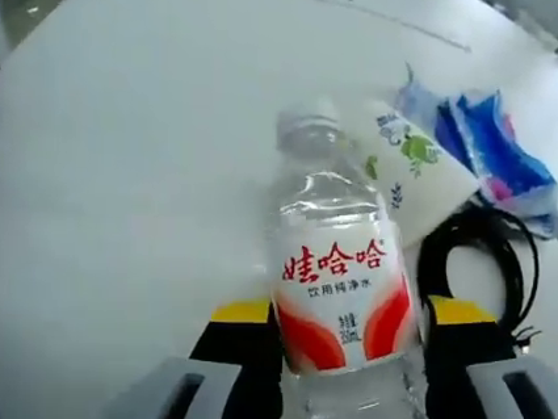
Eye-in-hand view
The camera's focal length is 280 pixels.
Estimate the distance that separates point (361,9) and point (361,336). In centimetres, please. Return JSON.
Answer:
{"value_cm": 41.6}
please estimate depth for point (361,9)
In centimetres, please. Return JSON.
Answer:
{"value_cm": 31.8}
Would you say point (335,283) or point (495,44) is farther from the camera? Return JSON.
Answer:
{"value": "point (495,44)"}
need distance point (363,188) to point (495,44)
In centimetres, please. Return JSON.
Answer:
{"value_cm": 64.1}
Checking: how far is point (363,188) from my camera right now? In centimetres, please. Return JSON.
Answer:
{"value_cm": 10.1}
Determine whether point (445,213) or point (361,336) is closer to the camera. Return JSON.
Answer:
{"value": "point (361,336)"}
